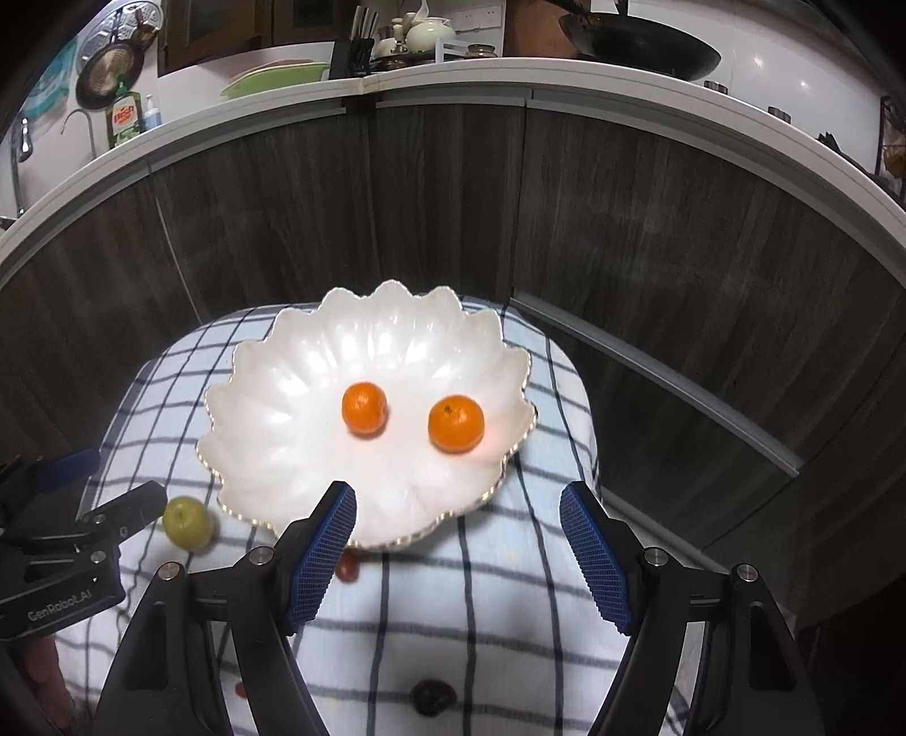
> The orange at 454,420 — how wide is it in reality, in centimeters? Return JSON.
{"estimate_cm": 4.5}
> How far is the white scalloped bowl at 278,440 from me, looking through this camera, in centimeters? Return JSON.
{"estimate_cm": 29.4}
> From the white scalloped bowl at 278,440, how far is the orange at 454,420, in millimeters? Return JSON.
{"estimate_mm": 168}
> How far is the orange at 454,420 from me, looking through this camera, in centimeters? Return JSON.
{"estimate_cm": 27.0}
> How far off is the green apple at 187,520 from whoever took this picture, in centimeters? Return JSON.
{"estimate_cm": 20.0}
